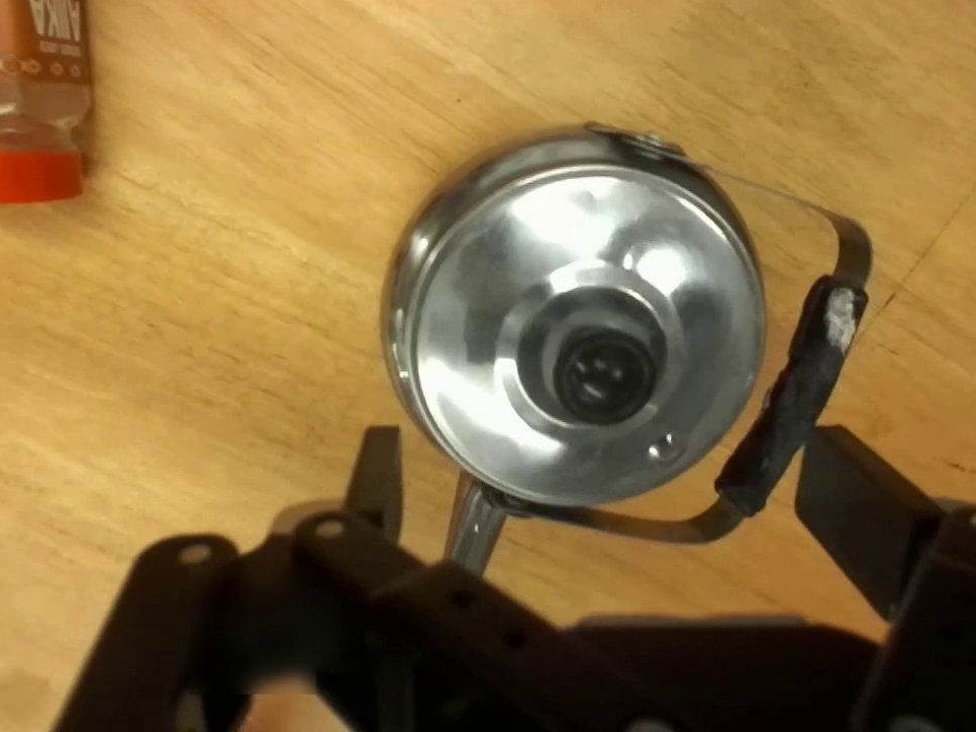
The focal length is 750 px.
To grasp the round silvery metal lid, the gripper must open about 4 inches.
For the black knob at (603, 364), the width is 1 inch.
From the look of it, the round silvery metal lid is 7 inches from the camera.
